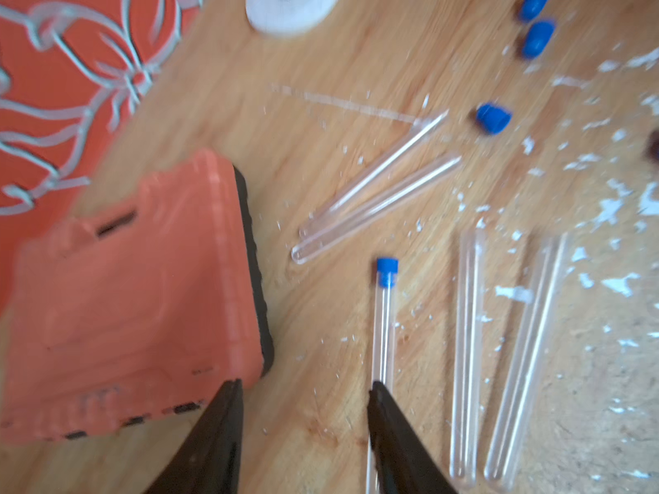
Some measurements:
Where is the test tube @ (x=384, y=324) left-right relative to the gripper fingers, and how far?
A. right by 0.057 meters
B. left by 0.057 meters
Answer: A
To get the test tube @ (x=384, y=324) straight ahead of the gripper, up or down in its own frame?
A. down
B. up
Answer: A
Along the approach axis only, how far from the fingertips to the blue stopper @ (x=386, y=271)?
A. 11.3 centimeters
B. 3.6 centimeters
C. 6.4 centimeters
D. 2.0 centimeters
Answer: A
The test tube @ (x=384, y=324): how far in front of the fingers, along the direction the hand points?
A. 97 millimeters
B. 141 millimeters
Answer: A
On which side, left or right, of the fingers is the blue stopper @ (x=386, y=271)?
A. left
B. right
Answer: B
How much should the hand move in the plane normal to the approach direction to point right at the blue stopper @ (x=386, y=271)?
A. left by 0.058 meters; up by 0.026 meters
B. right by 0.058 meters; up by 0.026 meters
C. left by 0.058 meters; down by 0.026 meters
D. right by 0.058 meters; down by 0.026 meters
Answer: D
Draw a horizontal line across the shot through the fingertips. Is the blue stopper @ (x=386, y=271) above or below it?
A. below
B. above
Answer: B
